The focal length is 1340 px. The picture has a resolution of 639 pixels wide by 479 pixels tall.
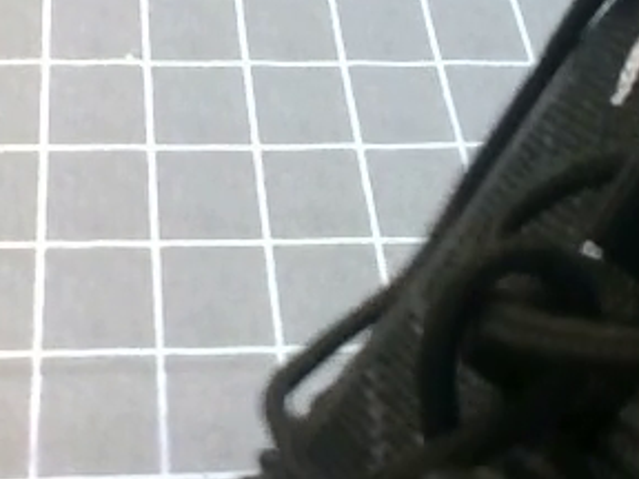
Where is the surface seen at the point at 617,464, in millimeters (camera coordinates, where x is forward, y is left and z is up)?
(114, -25, -19)

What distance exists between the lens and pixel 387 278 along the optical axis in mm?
457

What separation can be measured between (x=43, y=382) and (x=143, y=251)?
6.3 cm

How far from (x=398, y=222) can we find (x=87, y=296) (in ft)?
0.369

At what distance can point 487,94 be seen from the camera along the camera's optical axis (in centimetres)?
52.7

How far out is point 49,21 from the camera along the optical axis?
536mm

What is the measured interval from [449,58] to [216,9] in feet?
0.315

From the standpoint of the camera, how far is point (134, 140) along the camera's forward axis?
1.620 feet

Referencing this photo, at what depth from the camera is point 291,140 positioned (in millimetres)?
501

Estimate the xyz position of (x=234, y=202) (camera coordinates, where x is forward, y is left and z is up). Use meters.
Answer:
(0.476, 0.030, 0.013)

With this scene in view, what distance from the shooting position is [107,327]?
43.3 centimetres

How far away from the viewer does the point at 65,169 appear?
48.0cm

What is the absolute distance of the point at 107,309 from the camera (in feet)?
1.438

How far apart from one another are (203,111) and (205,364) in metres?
0.120

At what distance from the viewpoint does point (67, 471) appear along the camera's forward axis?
395mm

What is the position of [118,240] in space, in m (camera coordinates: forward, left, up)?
(0.459, 0.069, 0.000)

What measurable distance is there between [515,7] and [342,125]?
10.5cm

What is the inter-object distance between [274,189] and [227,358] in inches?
3.11
